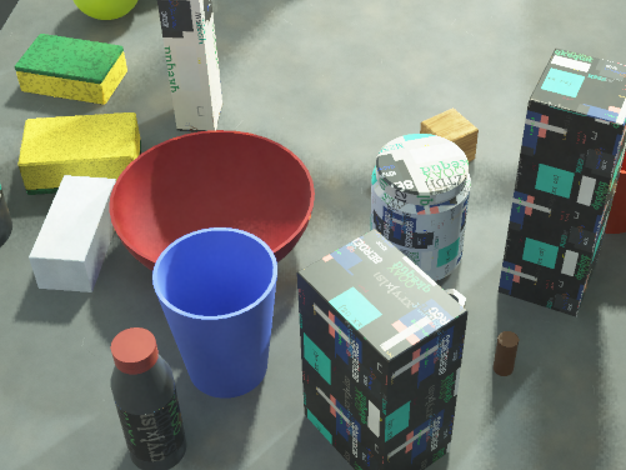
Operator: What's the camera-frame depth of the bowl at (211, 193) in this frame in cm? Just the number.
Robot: 96.9
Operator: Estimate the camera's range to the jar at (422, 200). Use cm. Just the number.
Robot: 82.3
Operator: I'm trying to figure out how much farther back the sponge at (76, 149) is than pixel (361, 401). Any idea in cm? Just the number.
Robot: 27.8
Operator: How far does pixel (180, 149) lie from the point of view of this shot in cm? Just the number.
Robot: 95.7
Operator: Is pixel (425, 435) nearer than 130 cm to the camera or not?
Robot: Yes
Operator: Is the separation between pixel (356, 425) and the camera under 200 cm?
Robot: Yes
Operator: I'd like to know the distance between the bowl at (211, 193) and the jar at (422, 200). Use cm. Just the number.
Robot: 23.4
